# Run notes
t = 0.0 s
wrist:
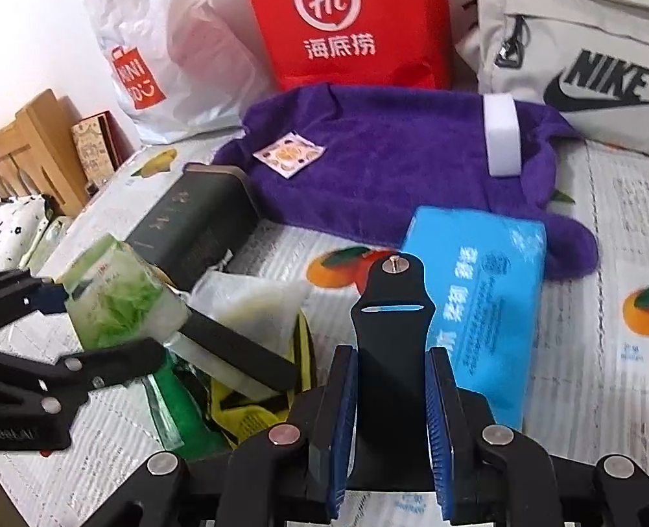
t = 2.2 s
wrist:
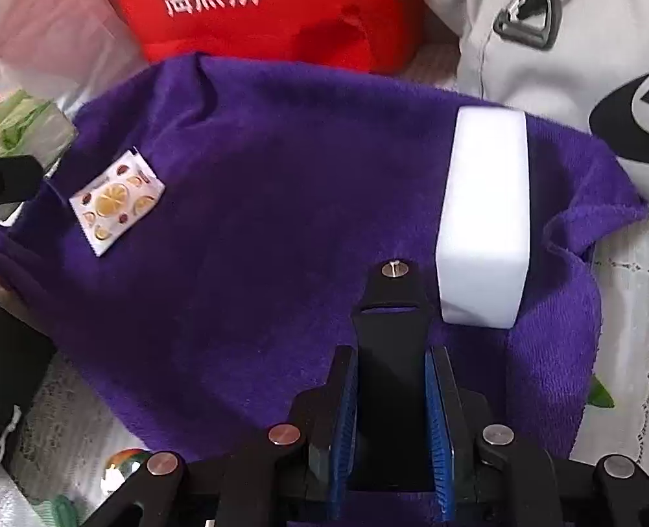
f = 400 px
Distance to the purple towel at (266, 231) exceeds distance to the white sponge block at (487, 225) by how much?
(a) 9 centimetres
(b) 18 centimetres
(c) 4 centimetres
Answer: a
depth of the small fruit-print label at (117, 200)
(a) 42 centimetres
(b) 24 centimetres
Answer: b
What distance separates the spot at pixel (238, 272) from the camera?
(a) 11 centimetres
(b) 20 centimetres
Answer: b
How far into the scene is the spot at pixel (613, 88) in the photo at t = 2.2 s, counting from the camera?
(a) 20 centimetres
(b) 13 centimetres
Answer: b
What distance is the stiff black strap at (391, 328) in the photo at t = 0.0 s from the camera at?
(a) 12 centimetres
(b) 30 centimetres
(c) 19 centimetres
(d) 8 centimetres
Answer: a
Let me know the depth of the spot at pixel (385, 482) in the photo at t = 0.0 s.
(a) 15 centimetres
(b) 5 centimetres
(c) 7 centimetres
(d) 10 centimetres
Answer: d
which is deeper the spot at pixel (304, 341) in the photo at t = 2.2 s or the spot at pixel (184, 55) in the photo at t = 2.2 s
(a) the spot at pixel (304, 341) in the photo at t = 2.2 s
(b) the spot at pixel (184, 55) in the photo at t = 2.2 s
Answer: b
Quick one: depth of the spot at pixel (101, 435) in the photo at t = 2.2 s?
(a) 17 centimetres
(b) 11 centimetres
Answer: a
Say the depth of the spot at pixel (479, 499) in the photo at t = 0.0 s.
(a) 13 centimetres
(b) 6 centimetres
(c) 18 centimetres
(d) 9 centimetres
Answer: b
